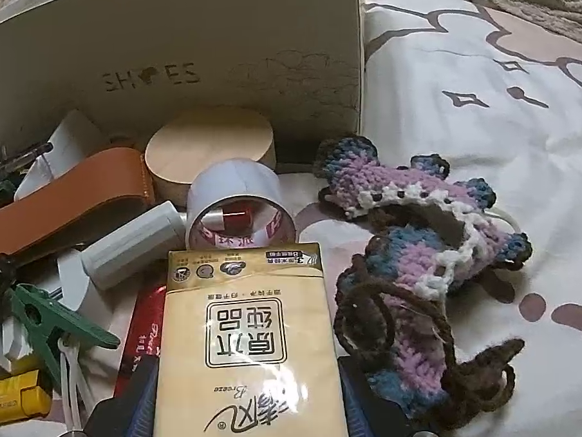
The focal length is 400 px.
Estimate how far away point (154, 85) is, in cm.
21.1
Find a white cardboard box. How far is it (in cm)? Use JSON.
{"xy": [150, 31], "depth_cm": 18.2}
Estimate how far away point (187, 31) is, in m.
0.179
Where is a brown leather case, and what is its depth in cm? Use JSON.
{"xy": [108, 188], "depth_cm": 17.2}
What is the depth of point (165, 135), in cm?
20.4
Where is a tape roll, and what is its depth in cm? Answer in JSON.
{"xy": [237, 185], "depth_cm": 14.6}
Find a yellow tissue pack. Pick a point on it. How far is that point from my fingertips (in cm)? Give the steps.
Where the fingertips would meet: pixel (252, 373), depth: about 12.9 cm
Yellow tissue pack: pixel (247, 385), depth: about 10.3 cm
Forward = object depth - fingertip depth = 10.3 - 12.9 = -2.6 cm
Right of the fingertips: about -0.2 cm
Down from the fingertips: about -0.4 cm
Straight-line distance = sqrt(forward^2 + right^2 + down^2) = sqrt((-2.6)^2 + (-0.2)^2 + (-0.4)^2) = 2.6 cm
